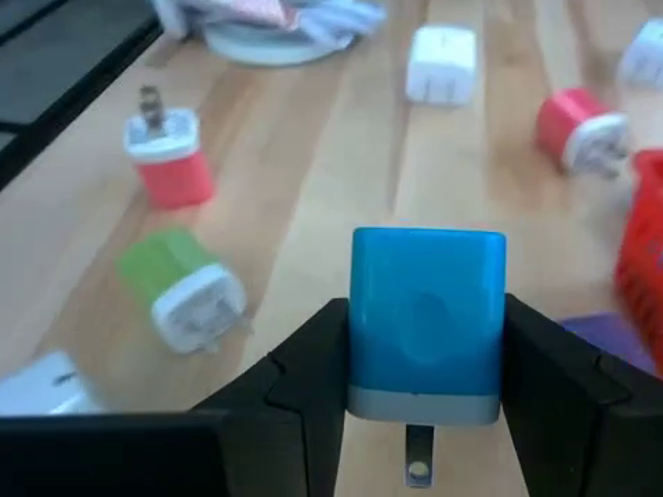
If fog creeps into the image from the top edge, which of the small blue plug block at column 426, row 305 or the white block at column 441, row 66 is swallowed first?

the white block

Would a depth camera at this viewpoint give the small blue plug block at column 426, row 305 a greater depth reading than the white block at column 441, row 66?

no

Would a depth camera at this viewpoint give the white block at column 441, row 66 a lesser depth reading than the small blue plug block at column 426, row 305?

no

If the left and right halves of the photo were swapped, would the white block at column 441, row 66 end up in the right half?

no

